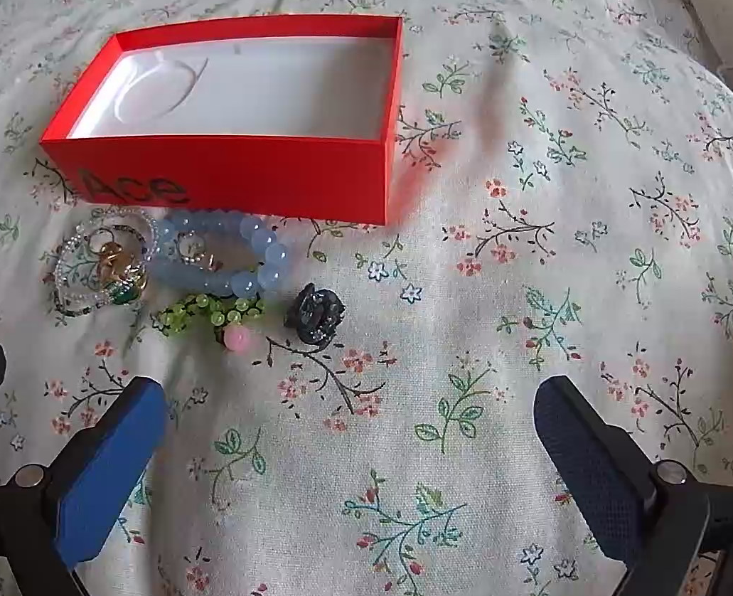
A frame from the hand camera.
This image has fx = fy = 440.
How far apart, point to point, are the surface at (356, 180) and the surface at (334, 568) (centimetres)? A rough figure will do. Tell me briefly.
roughly 15 cm
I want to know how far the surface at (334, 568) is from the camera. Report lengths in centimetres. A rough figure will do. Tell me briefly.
Estimated at 14 cm.
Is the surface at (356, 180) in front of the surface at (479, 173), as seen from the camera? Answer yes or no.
Yes.
